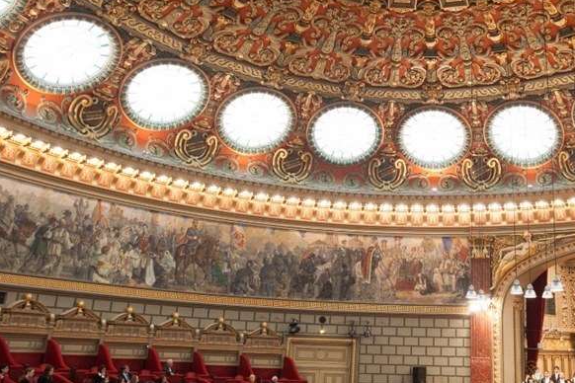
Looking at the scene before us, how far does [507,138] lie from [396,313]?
830 centimetres

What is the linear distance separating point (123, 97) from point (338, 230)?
9.41m

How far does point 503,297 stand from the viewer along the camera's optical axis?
74.4ft

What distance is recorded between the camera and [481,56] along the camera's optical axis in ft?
68.7

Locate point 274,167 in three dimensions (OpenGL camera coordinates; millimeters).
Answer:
(-407, 999, -24807)

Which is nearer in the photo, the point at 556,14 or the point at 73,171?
the point at 556,14

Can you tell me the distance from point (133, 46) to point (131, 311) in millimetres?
8861

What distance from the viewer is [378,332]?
77.5 feet

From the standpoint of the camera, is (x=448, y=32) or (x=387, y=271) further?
(x=387, y=271)

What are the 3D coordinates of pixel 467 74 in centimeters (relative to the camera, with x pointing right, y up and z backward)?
(686, 446, -2193)

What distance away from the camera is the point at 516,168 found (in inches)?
910

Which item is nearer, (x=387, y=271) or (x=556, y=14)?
(x=556, y=14)

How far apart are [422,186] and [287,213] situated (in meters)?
5.60

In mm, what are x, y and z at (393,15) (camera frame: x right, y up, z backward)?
(3591, 5938, -19738)

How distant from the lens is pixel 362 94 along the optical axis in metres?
23.4

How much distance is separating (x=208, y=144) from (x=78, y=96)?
478cm

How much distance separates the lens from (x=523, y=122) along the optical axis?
22848 mm

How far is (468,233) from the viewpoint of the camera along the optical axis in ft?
77.2

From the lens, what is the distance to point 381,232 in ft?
80.3

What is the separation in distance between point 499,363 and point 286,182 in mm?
10904

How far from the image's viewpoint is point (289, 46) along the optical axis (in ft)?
71.3
